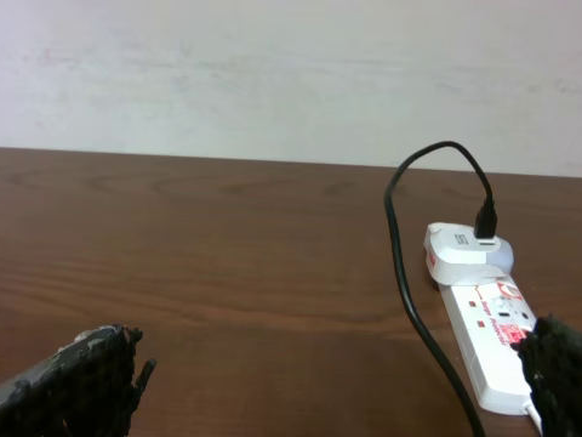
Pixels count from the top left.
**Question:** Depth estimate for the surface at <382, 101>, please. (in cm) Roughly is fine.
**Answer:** 57 centimetres.

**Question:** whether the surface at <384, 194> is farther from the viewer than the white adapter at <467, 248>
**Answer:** Yes.

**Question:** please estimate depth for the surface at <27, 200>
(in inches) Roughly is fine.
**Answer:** 20 inches.

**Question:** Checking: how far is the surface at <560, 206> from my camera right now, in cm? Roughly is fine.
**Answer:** 50 centimetres.

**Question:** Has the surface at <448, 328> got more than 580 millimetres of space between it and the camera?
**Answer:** No.

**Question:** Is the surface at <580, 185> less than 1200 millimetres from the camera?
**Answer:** Yes.

